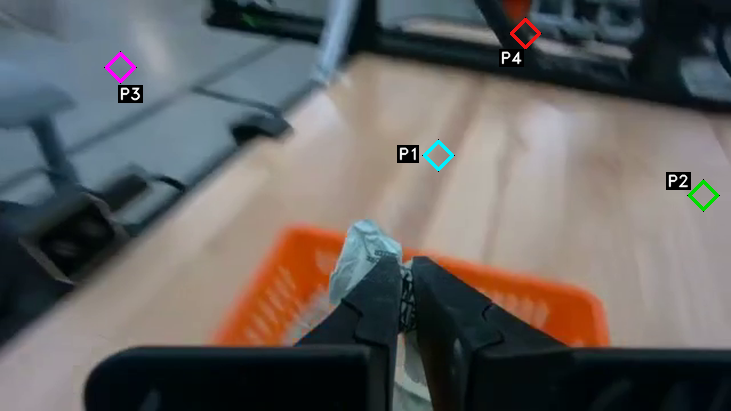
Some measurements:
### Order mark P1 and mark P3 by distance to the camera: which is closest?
mark P1

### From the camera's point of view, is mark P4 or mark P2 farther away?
mark P4

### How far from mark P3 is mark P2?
275 centimetres

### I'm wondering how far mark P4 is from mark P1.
23 centimetres

